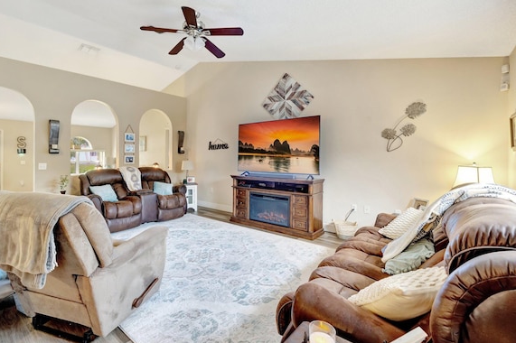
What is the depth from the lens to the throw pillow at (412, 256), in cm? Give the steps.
Edges: (388, 274), (433, 242)
Real size parallel to the image plane ~ 38.4 cm
Size in the image = sqrt((433 - 388)**2 + (274 - 242)**2) = 55 px
Focal length ~ 250 px
Distance from the camera = focal length * real size / size in the image = 250 * 38.4 / 55 = 174.5 cm
